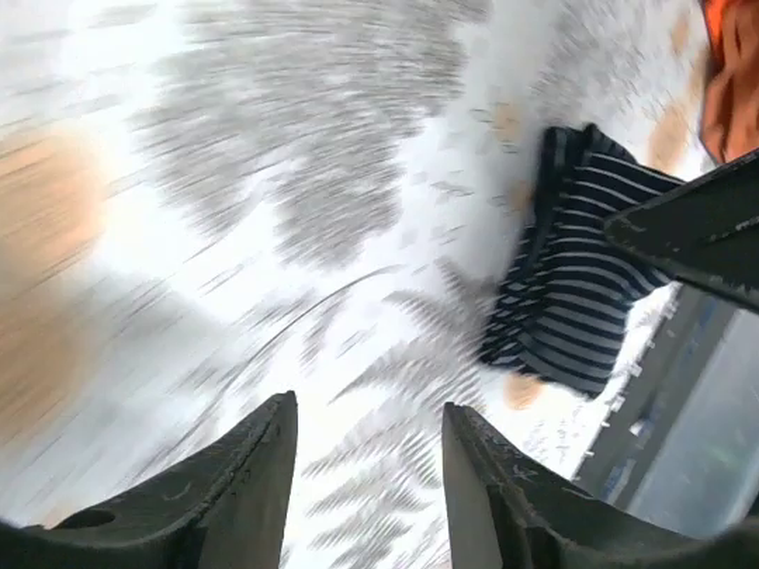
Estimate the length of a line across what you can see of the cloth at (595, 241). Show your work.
True span ≈ 10.7 cm
Edges: (553, 382), (624, 149)
Span in the image = √((624 - 553)² + (382 - 149)²) = 244 px
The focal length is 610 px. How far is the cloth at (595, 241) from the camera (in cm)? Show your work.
Distance from the camera = focal length × true span / span in the image = 610 × 10.7 / 244 = 26.8 cm
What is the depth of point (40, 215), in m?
0.140
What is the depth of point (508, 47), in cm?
22.0
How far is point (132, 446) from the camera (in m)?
0.176
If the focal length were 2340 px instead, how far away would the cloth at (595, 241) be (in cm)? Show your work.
Distance from the camera = focal length × true span / span in the image = 2340 × 10.7 / 244 = 102.6 cm
